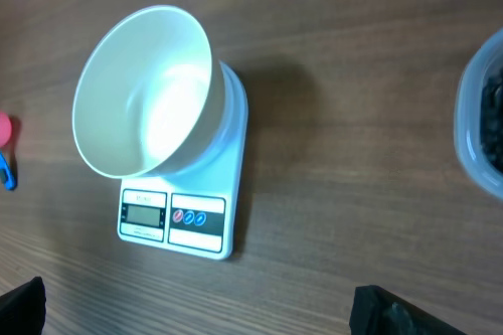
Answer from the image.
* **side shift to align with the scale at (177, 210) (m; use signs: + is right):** -0.030
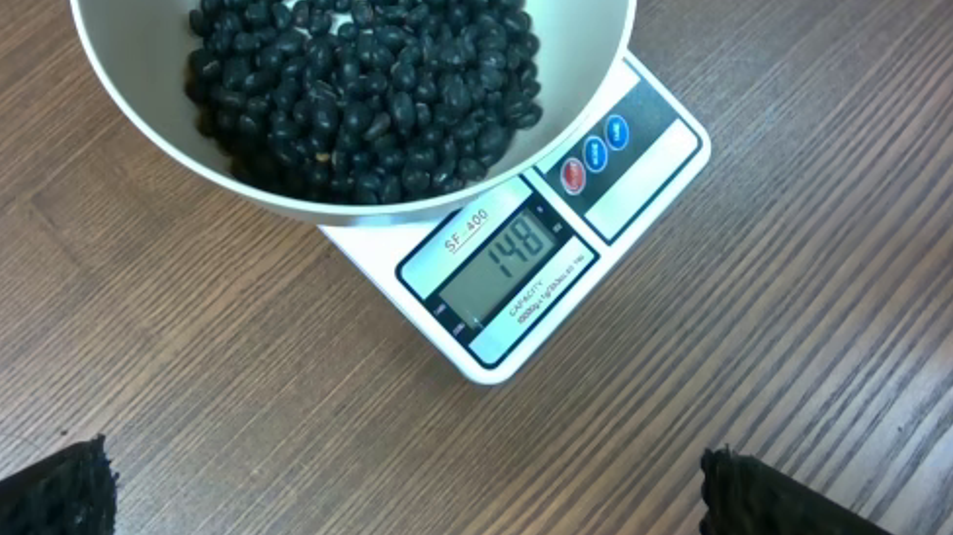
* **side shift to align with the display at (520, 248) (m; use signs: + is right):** 0.040
